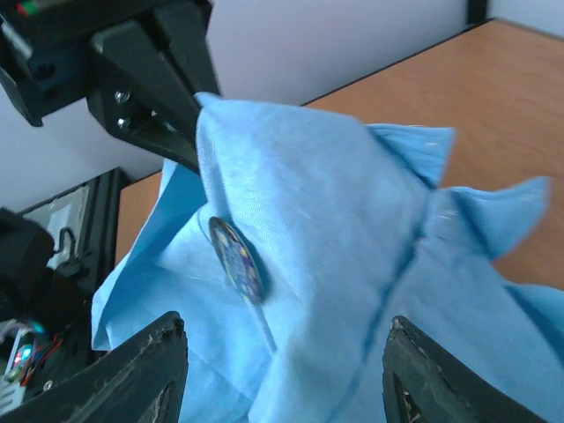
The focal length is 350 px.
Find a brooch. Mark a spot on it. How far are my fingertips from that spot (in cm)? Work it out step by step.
Where the fingertips would meet: pixel (287, 327), depth: about 9.6 cm
Brooch: pixel (236, 259), depth: about 15.3 cm
Ahead = object depth - fingertip depth = 15.3 - 9.6 = 5.7 cm
Right of the fingertips: about -2.1 cm
Down from the fingertips: about -1.1 cm
Distance = sqrt(ahead^2 + right^2 + down^2) = sqrt(5.7^2 + (-2.1)^2 + (-1.1)^2) = 6.2 cm
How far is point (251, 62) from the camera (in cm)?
59.1
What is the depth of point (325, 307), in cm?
13.8
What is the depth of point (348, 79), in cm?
66.3
